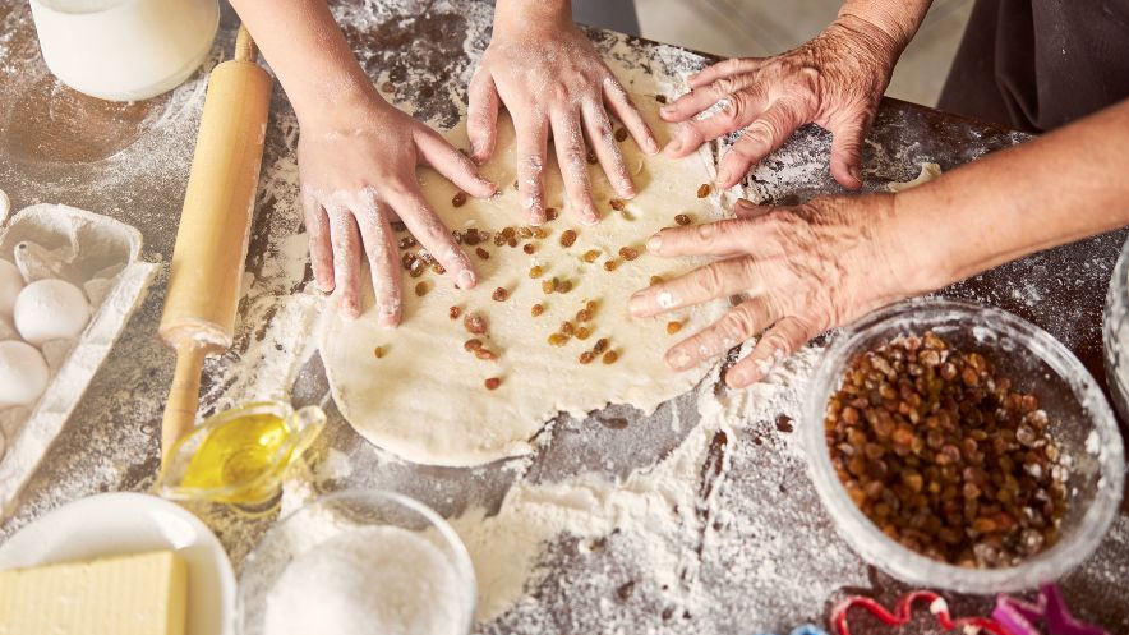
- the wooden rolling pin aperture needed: 54 millimeters
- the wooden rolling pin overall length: 327 millimeters
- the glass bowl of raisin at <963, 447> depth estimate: 652 millimeters
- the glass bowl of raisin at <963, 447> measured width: 214 millimeters
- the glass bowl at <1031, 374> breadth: 212 millimeters
